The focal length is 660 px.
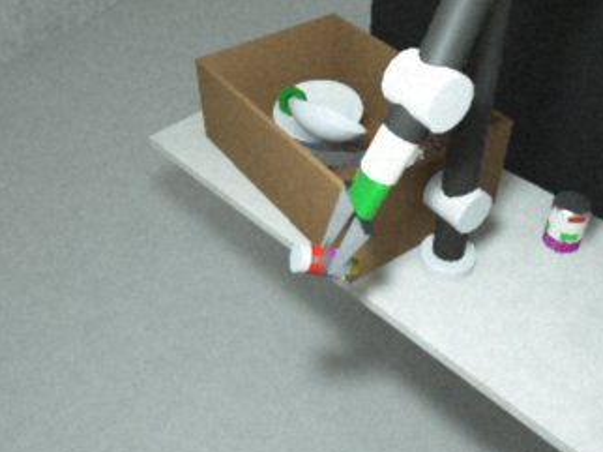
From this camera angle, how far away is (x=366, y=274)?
1305 millimetres

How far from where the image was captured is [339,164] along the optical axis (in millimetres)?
1500

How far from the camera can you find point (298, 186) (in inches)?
51.53

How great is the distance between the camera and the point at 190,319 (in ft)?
7.75

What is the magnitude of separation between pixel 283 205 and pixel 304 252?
0.38 meters

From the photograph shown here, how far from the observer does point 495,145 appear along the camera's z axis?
4.296ft

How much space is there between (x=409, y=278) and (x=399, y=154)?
430mm

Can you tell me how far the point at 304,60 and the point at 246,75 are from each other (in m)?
0.17

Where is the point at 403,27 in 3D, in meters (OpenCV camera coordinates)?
(0.315, -0.611, 1.983)

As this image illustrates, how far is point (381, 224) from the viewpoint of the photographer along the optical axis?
1.23m

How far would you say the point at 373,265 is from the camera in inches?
51.24

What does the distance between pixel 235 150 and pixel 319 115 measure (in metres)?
0.22

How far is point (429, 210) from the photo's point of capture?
51.47 inches

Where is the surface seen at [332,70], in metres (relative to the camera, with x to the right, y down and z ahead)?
(0.085, -0.421, 1.755)

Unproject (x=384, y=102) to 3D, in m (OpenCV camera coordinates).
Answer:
(0.208, -0.308, 1.614)

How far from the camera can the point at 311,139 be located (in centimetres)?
143.0
